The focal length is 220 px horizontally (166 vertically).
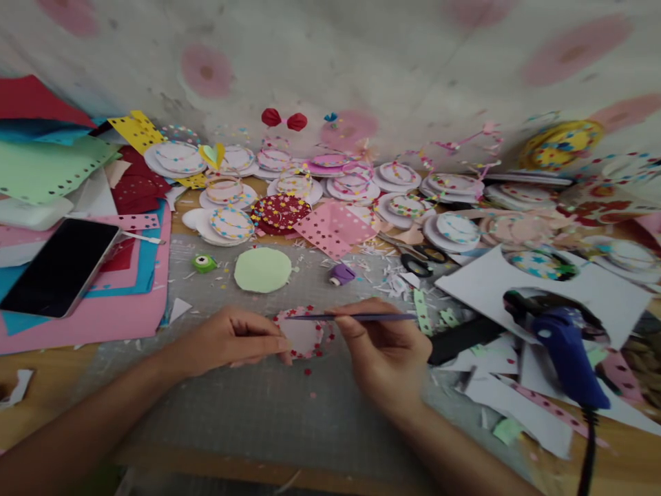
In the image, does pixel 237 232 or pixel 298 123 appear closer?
pixel 237 232

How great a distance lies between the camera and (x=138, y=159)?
0.30 m

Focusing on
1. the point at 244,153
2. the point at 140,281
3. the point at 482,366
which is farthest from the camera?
the point at 244,153

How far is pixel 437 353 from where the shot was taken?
27.3 cm

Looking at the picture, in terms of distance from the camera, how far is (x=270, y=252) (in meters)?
0.30

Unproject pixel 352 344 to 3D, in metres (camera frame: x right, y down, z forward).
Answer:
(0.015, 0.105, 0.190)

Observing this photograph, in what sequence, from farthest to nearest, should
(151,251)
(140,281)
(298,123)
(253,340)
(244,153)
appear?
(244,153) → (298,123) → (151,251) → (140,281) → (253,340)

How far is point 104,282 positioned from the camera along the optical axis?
8.79 inches

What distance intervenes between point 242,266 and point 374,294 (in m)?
0.19

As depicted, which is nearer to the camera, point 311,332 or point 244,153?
point 311,332

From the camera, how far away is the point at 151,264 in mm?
252

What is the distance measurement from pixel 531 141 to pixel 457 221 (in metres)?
0.22

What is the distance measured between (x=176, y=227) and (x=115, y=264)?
0.362ft

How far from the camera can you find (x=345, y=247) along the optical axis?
338mm

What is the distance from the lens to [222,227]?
10.99 inches

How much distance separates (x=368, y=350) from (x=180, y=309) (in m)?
0.22

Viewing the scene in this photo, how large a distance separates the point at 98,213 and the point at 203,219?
0.522 ft

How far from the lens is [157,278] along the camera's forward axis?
0.25m

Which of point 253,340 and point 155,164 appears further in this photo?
point 155,164

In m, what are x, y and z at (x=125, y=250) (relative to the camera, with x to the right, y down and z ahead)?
(-0.294, 0.006, 0.252)

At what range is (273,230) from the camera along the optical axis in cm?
32.5

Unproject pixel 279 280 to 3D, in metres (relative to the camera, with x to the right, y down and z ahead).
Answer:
(-0.069, 0.058, 0.284)

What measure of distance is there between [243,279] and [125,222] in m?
0.21
